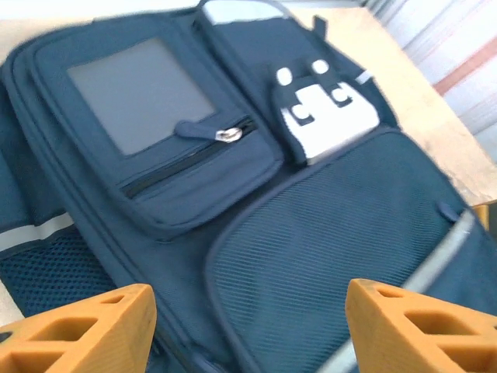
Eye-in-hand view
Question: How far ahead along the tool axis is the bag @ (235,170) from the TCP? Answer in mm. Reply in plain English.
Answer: Moving straight along its axis, the tool tip reaches the level of the bag @ (235,170) after 124 mm.

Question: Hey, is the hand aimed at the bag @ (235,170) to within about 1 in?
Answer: yes

